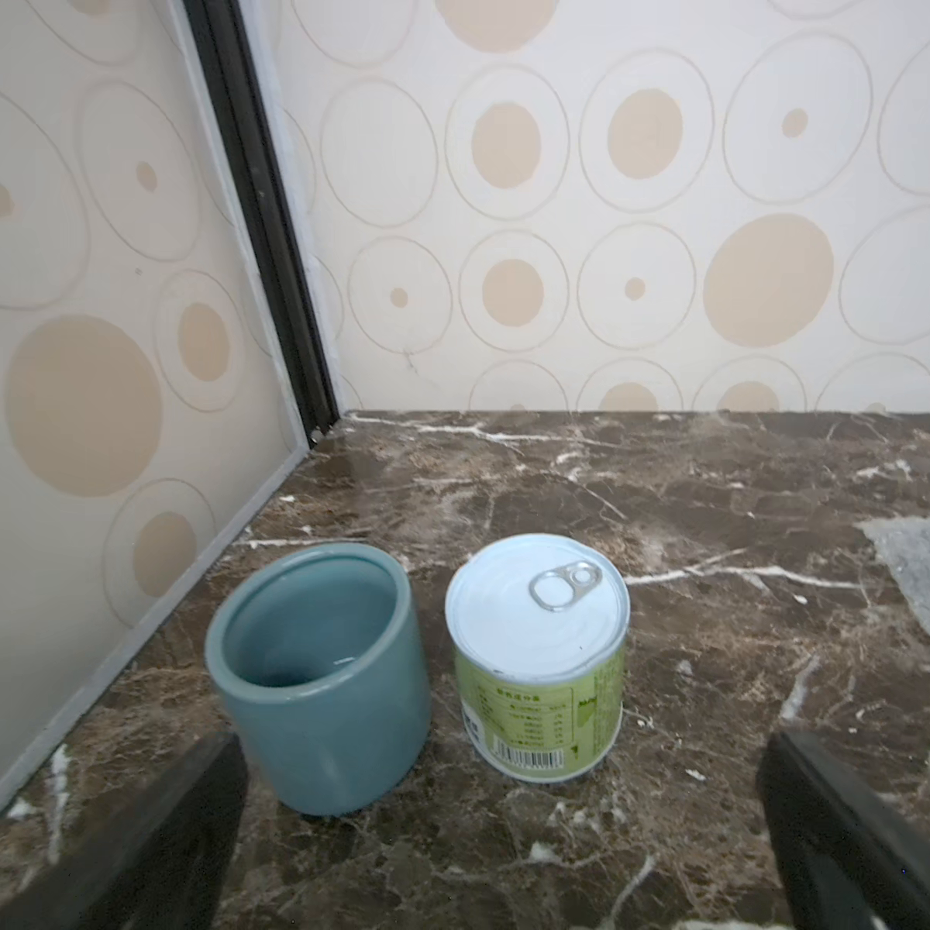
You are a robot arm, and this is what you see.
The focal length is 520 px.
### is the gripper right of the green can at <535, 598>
Nope.

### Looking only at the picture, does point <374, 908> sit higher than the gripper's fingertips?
Nope.

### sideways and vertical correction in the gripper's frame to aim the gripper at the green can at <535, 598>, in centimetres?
1.4 cm right and 5.4 cm down.

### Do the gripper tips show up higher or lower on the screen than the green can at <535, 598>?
Lower.

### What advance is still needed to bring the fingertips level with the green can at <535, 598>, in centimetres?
10.5 cm.

